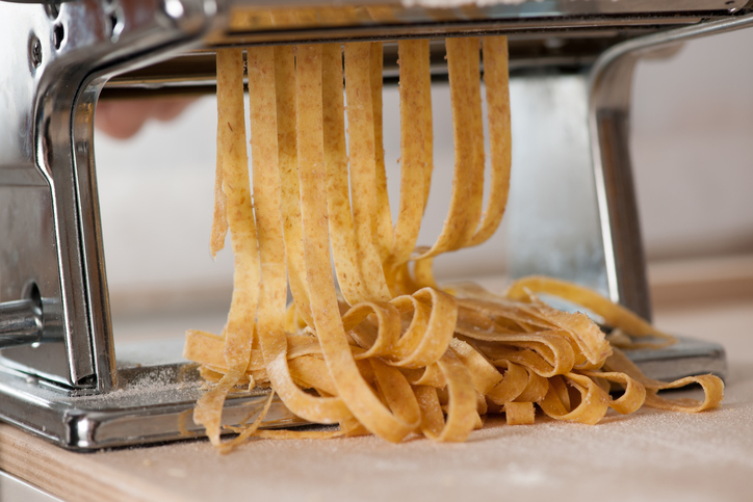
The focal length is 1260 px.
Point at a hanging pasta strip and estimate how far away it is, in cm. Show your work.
Pixel: (237, 239)
Edges: (218, 442), (237, 49)
Span in pixels = sqrt((237 - 218)^2 + (442 - 49)^2) = 393 px
Physical span ≈ 10.3 cm
Depth = focal length * physical span / span in pixels = 1260 * 10.3 / 393 = 33.0 cm
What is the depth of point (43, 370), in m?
0.335
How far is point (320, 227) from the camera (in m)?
0.326
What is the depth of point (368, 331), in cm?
33.5
